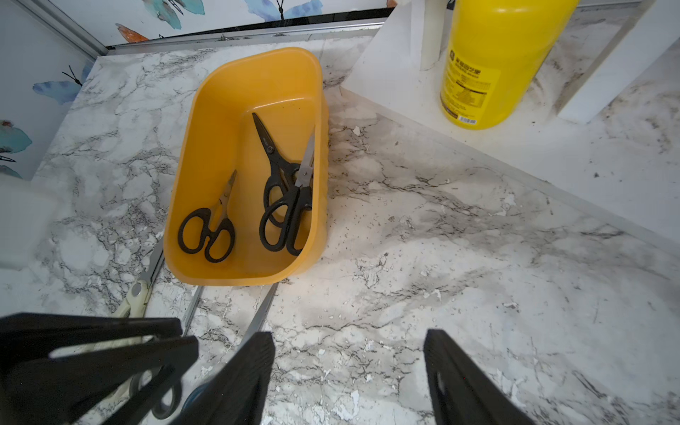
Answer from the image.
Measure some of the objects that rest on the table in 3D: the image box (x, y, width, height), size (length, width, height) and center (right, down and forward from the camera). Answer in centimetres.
1. orange plastic bin: [164, 48, 164, 237]; [23.0, 16.3, 6.9]; [-8.6, -4.5, 27.0] cm

